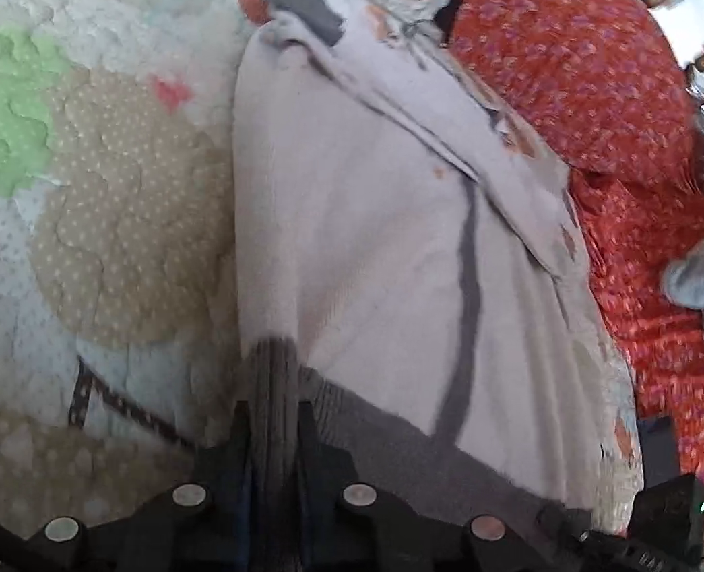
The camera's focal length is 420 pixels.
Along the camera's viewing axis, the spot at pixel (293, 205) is 192 millimetres out.
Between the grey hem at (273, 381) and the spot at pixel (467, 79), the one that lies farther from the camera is the spot at pixel (467, 79).
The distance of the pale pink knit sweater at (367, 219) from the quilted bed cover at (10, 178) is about 179 millimetres.
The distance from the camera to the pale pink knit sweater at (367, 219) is 231 millimetres.
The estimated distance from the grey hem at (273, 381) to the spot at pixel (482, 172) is 313 millimetres.
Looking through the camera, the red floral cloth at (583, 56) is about 586 millimetres away.
